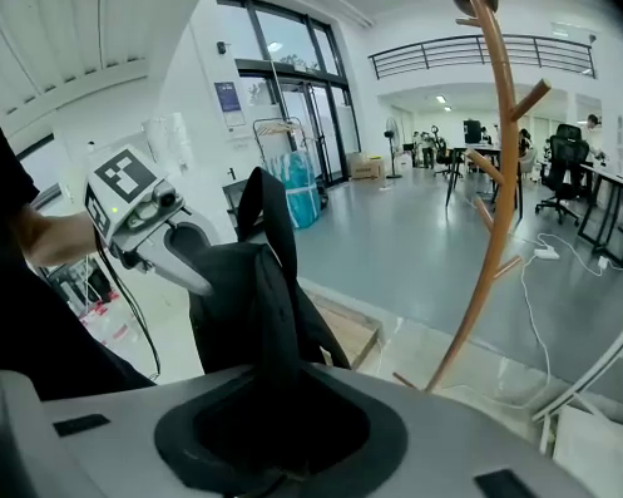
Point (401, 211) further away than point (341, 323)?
yep
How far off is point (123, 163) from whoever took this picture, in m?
about 0.14 m
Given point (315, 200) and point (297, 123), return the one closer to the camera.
point (315, 200)
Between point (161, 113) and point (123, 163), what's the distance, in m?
about 2.33 m
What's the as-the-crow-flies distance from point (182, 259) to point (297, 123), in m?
about 3.97 m
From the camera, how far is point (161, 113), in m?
about 1.43 m
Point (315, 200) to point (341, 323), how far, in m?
about 1.73 m
